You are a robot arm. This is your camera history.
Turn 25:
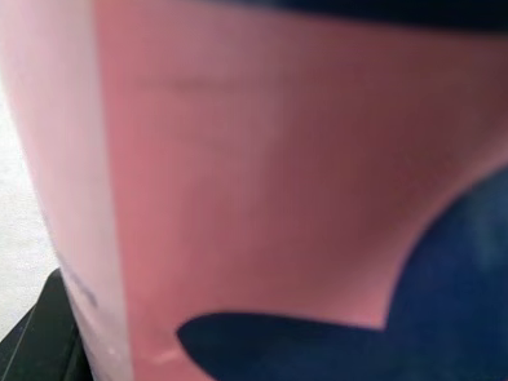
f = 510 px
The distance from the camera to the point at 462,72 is 4.4 cm.
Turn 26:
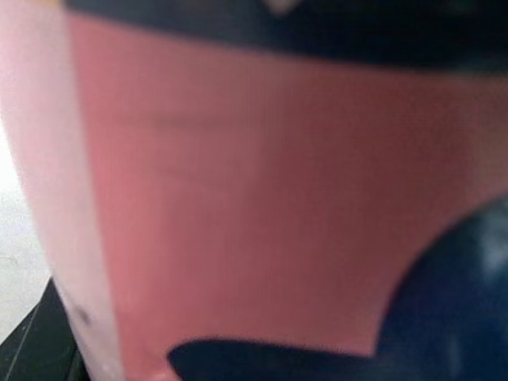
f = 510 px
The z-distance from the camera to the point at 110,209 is 5.2 cm.
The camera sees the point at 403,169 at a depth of 4.5 cm.
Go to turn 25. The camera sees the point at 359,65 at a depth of 4.3 cm.
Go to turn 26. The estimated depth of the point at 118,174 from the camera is 4.9 cm.
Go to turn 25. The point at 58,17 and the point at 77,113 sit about 0.9 cm from each other.
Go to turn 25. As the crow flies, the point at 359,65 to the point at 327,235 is 1.7 cm.
